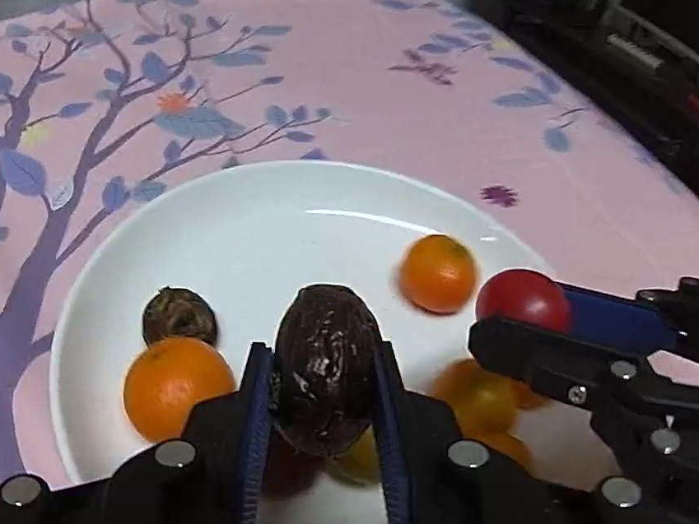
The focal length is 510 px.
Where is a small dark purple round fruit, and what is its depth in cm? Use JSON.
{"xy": [177, 311], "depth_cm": 21.6}
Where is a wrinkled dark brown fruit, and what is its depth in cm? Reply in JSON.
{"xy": [328, 337], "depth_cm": 11.1}
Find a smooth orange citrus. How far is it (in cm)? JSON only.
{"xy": [177, 374], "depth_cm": 17.5}
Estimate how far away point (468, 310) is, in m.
0.272
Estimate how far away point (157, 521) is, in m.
0.061
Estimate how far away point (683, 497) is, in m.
0.070
